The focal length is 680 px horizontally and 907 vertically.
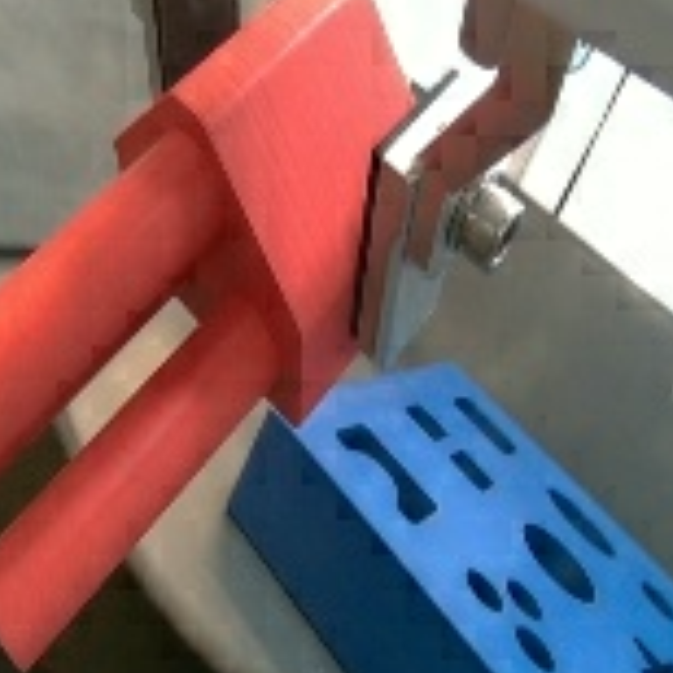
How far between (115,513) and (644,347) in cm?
50.2

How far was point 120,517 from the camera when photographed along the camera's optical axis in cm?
11.0

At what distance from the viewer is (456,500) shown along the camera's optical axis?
0.355m

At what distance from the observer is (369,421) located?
35.9 centimetres

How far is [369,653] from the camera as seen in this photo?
0.294 meters

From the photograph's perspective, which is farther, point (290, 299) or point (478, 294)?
point (478, 294)

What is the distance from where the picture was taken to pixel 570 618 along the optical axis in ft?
1.095

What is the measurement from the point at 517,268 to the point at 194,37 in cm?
46.8

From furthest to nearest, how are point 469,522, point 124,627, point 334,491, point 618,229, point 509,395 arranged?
point 618,229, point 509,395, point 469,522, point 334,491, point 124,627

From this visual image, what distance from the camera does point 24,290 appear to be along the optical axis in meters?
0.097

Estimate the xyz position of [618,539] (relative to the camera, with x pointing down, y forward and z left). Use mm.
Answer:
(95, 444, -173)

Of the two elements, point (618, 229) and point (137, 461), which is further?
point (618, 229)

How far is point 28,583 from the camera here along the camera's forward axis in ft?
0.336

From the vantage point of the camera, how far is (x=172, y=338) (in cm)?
41.6

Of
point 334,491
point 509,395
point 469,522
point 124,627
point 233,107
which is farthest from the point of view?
point 509,395

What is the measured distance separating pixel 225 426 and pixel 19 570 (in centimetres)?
3.9

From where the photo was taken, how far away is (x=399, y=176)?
0.356ft

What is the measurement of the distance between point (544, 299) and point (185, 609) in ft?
1.437

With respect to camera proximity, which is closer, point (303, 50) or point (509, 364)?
point (303, 50)

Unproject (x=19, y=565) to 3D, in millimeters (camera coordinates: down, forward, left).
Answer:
(27, 103, 50)

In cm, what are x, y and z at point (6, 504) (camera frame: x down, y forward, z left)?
(4.2, 21.4, 10.9)

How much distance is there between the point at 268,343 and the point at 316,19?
0.141ft
